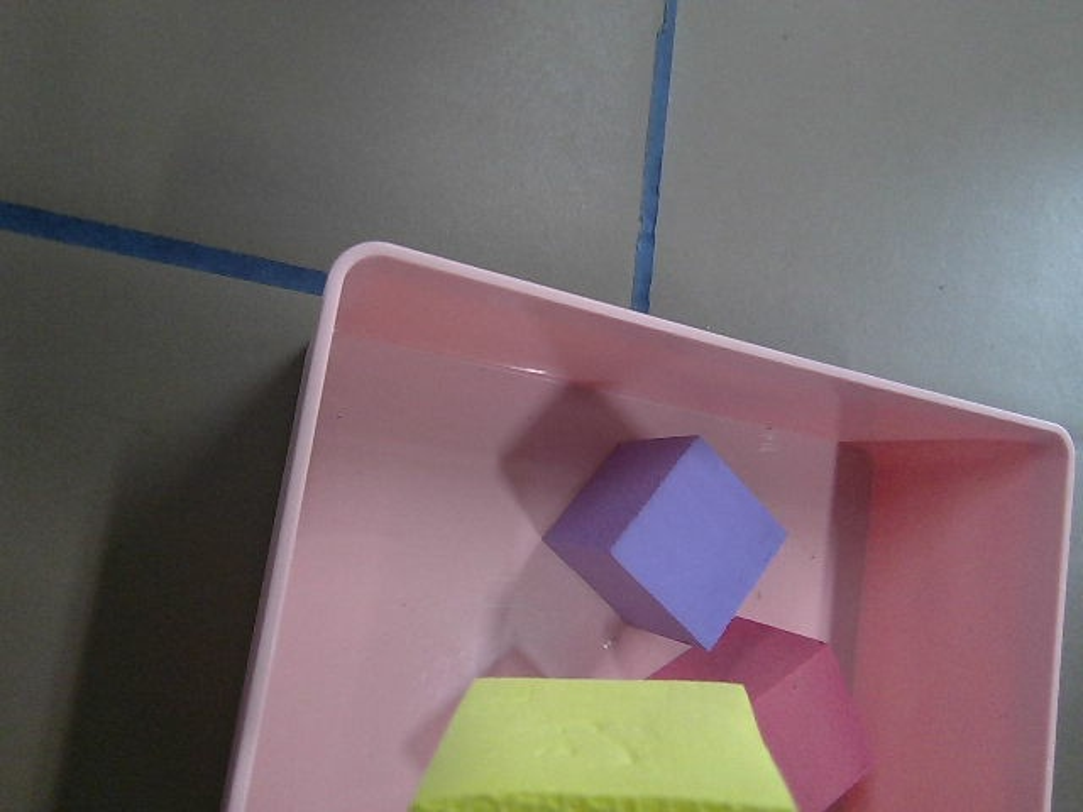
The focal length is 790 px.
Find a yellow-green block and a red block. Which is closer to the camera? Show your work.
Yellow-green block: pixel (532, 745), depth ≈ 10.4 cm
Red block: pixel (791, 677), depth ≈ 32.2 cm
Comparison: 10.4 < 32.2
Closer: yellow-green block
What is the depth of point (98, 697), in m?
0.272
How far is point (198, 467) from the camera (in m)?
0.289
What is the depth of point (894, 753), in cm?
39.1
